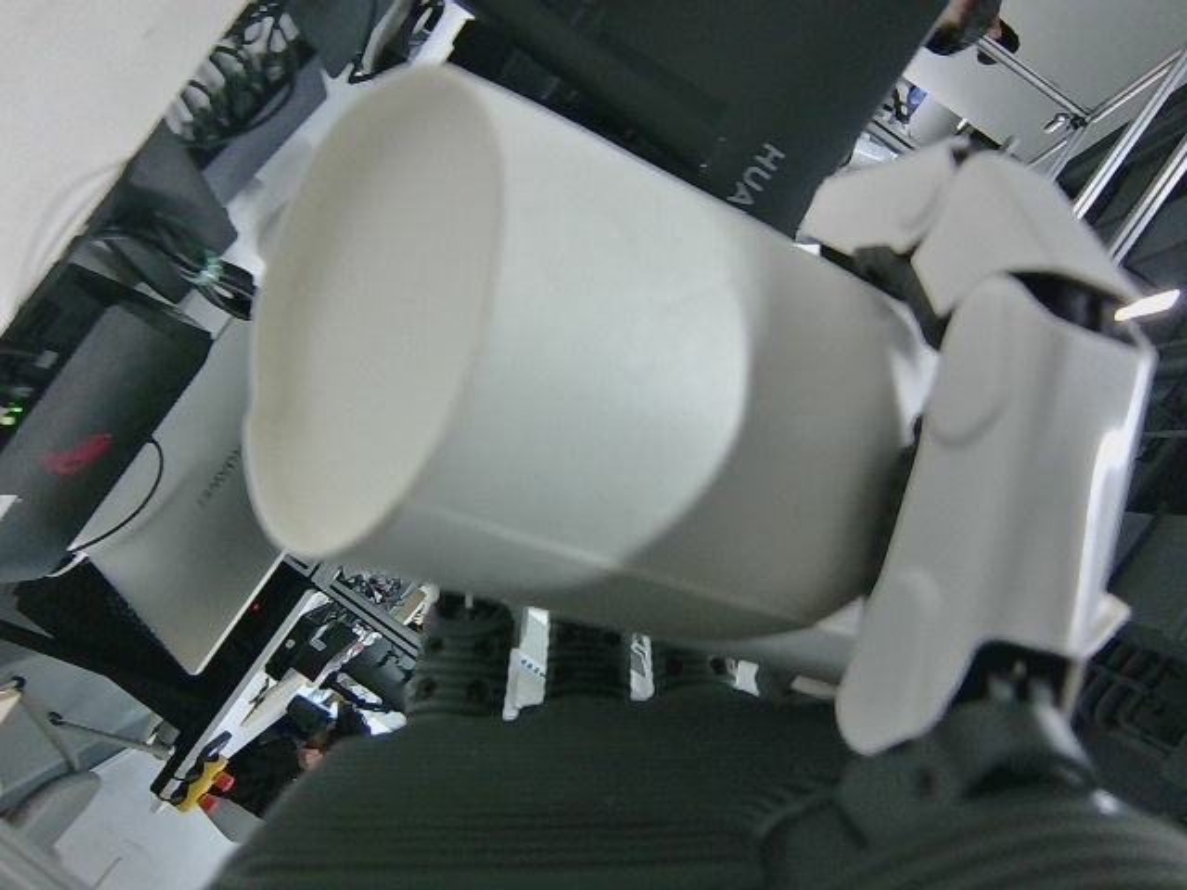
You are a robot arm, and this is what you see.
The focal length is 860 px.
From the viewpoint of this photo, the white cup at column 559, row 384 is 8.9 centimetres away.
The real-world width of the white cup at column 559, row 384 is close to 5.4 centimetres.
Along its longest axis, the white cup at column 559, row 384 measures 8.2 centimetres.
